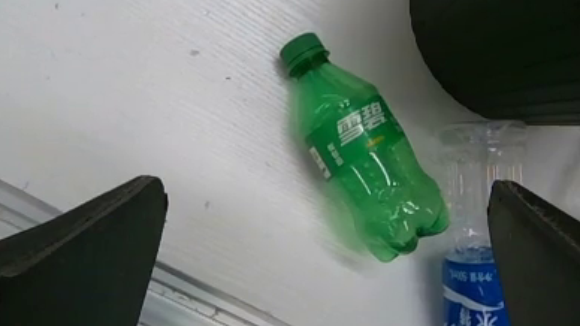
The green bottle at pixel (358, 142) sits 0.219 metres from the gripper's fingertips.
